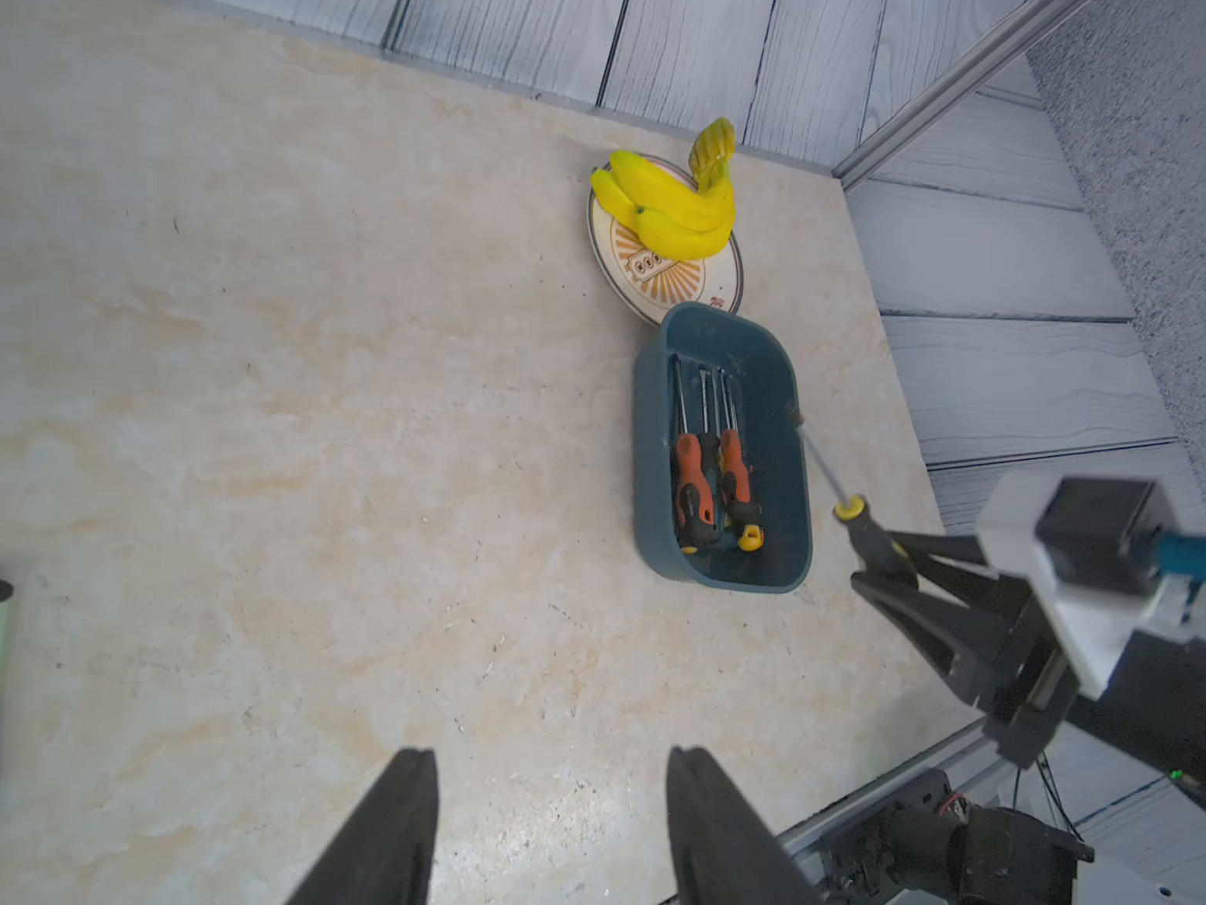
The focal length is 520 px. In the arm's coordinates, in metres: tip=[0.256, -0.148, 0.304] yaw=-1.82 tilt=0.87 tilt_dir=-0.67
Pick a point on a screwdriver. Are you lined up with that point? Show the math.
Screwdriver: at (745, 511)
Going straight down, the gripper lands at: (342, 672)
Offset right in the picture ≈ 0.328 m
Offset up in the picture ≈ 0.122 m
Picture right, in the arm's axes = (cos(yaw), sin(yaw)) = (cos(-1.82), sin(-1.82)) = (-0.247, -0.969)
Picture up, in the arm's axes = (-sin(yaw), cos(yaw)) = (0.969, -0.247)
Move = offset right * picture right + offset up * picture up = 0.328 * (-0.247, -0.969) + 0.122 * (0.969, -0.247) = (0.037, -0.348) m
New position = tip + move = (0.256, -0.148) + (0.037, -0.348) = (0.293, -0.496) m
Distance to move = sqrt(0.037^2 + (-0.348)^2) = 0.350 m
Lined up (within 0.02 m)? 0.350 >= 0.02, so no
